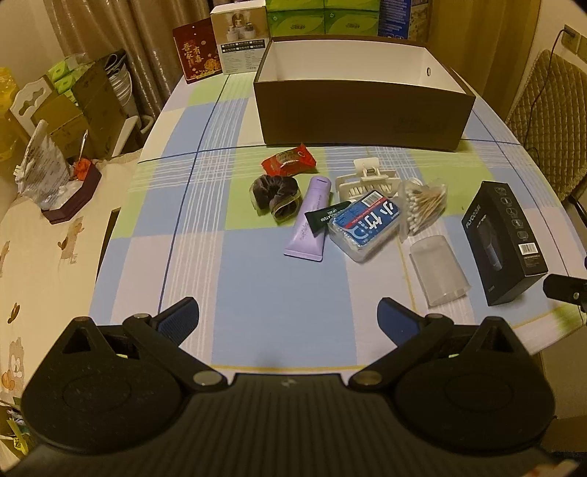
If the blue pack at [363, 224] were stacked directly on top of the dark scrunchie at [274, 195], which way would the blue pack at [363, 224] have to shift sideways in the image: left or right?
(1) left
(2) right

1

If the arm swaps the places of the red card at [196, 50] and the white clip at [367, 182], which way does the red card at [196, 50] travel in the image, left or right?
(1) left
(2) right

2

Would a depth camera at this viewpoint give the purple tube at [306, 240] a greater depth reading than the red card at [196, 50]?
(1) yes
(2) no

2

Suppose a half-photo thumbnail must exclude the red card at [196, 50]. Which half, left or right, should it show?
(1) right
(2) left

1

